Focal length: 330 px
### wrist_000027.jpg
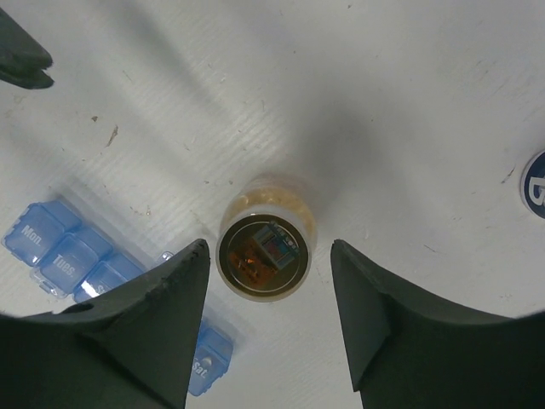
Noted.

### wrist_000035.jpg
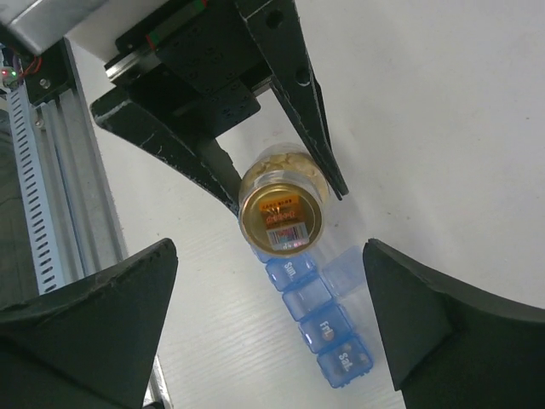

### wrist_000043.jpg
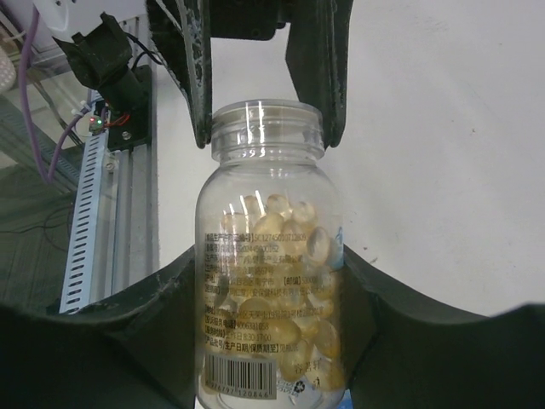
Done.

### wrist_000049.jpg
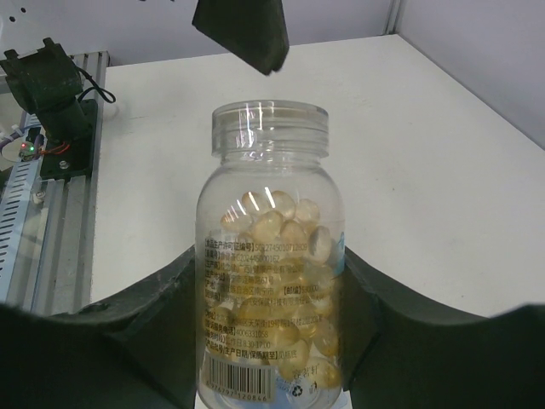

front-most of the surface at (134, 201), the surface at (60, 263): the surface at (60, 263)
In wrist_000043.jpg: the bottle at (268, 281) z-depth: 9.2 cm
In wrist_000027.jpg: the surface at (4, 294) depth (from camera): 25.0 cm
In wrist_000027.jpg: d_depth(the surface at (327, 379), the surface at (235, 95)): 3.7 cm
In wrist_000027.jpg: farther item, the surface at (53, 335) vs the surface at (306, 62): the surface at (306, 62)
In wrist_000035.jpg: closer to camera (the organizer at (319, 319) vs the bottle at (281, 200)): the bottle
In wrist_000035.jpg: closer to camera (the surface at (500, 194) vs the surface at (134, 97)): the surface at (134, 97)
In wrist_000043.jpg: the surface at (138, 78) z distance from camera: 59.0 cm
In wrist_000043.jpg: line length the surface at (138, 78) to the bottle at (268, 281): 60.8 cm
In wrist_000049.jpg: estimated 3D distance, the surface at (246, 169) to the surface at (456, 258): 39.3 cm
